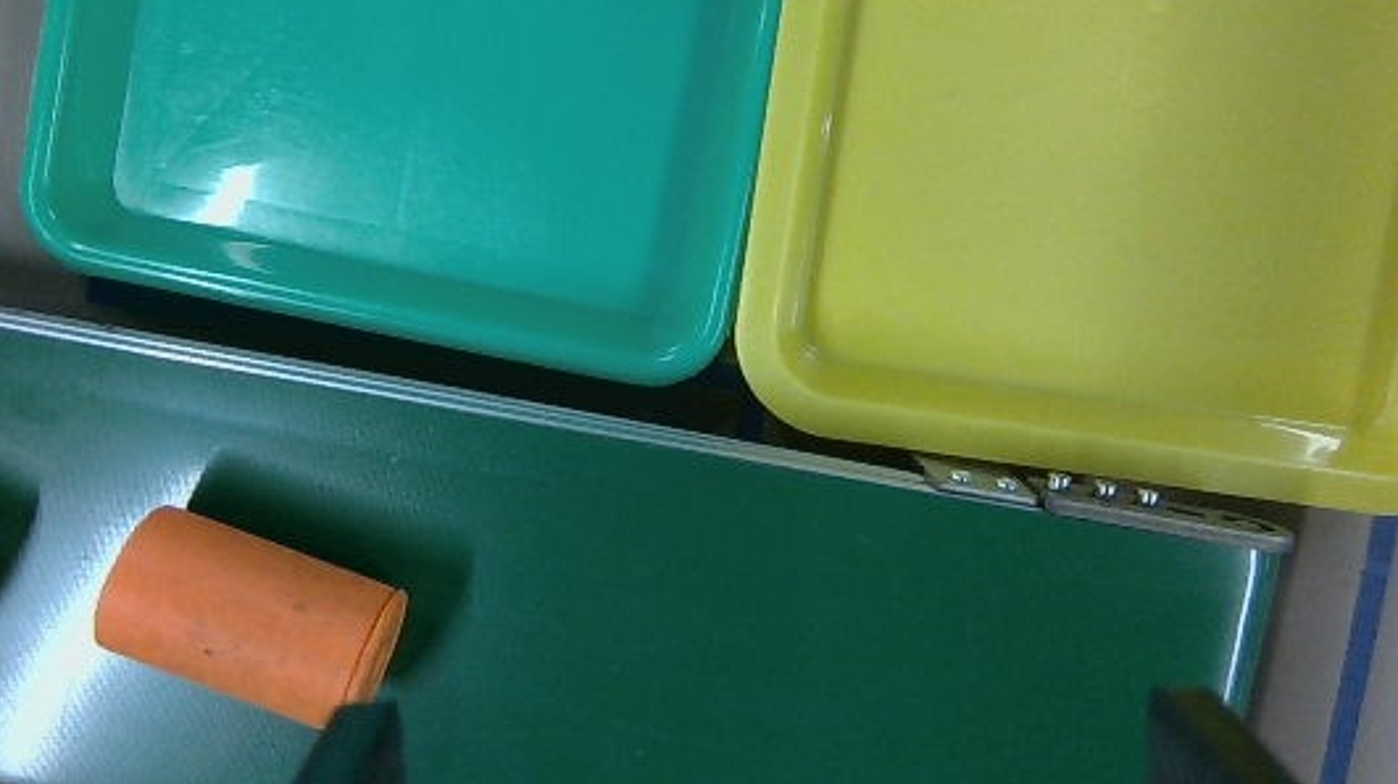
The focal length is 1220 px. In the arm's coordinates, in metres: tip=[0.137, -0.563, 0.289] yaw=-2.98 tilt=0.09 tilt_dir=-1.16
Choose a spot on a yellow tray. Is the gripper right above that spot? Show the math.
Yellow tray: at (1136, 169)
Going straight down, the gripper lands at: (734, 445)
Error right in the image ≈ 0.146 m
Error up in the image ≈ 0.087 m
Image right, in the arm's axes = (cos(yaw), sin(yaw)) = (cos(-2.98), sin(-2.98)) = (-0.987, -0.161)
Image up, in the arm's axes = (-sin(yaw), cos(yaw)) = (0.161, -0.987)
Move = error right * image right + error up * image up = 0.146 * (-0.987, -0.161) + 0.087 * (0.161, -0.987) = (-0.130, -0.109) m
New position = tip + move = (0.137, -0.563) + (-0.130, -0.109) = (0.007, -0.672) m
Distance to move = sqrt((-0.130)^2 + (-0.109)^2) = 0.170 m
Lined up (within 0.02 m)? 0.170 >= 0.02, so no
